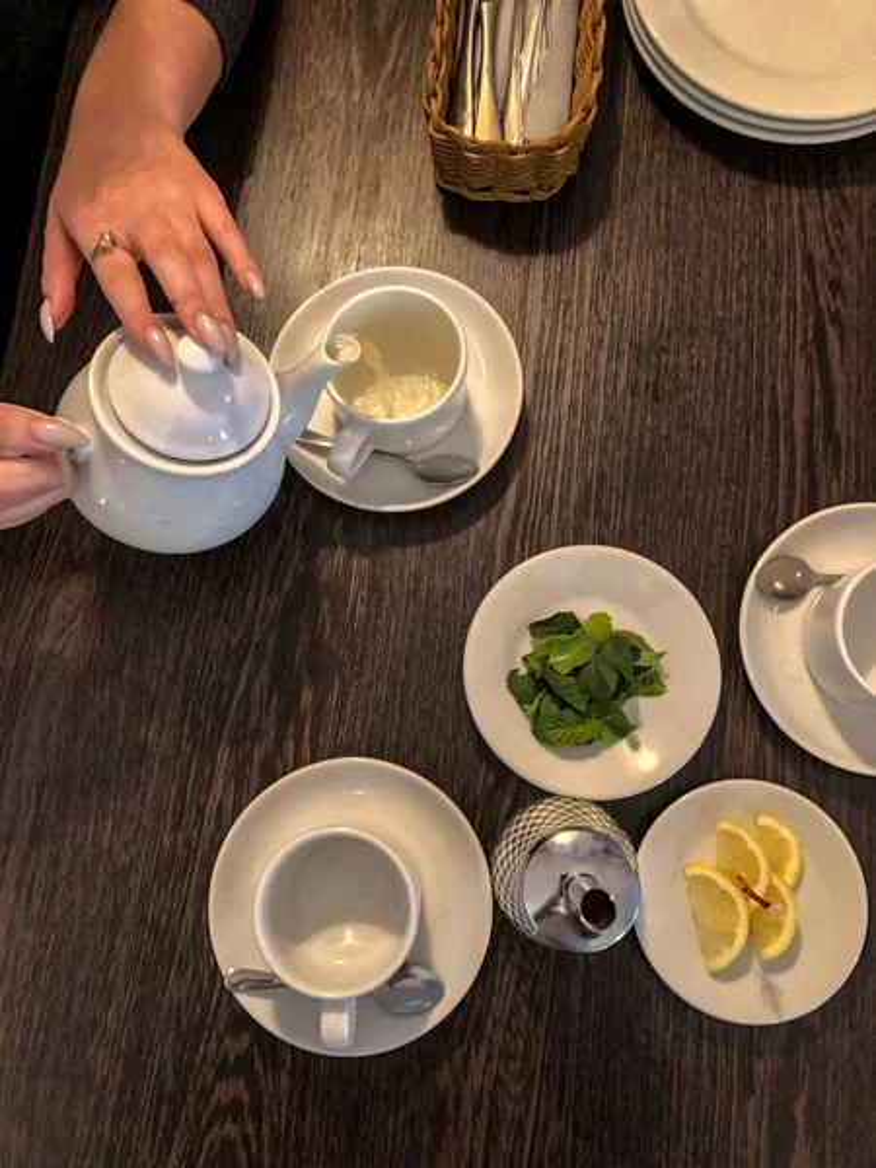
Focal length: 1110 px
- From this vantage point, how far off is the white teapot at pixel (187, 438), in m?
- 0.516 metres
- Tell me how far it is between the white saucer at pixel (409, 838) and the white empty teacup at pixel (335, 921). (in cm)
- 6.4 centimetres
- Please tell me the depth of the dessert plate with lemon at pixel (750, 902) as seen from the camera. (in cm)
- 63.0 centimetres
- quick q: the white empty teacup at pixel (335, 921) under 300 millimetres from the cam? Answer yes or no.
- no
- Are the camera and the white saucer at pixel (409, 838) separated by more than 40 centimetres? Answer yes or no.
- yes
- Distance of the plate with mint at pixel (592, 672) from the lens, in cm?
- 62.5 centimetres
